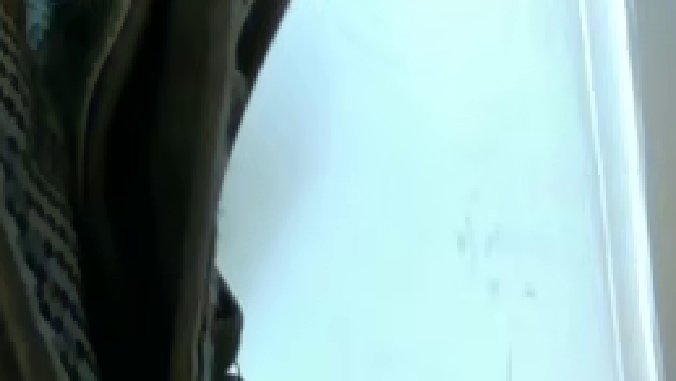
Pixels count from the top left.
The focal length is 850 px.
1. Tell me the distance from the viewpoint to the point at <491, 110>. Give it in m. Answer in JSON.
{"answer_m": 0.28}
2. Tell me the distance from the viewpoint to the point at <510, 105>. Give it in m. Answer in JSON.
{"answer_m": 0.28}
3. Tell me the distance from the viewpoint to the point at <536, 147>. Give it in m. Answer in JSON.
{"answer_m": 0.29}
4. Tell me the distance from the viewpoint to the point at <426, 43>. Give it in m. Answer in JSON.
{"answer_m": 0.27}
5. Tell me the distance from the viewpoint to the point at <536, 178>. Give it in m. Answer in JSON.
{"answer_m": 0.29}
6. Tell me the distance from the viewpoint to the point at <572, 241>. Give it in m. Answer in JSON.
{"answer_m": 0.30}
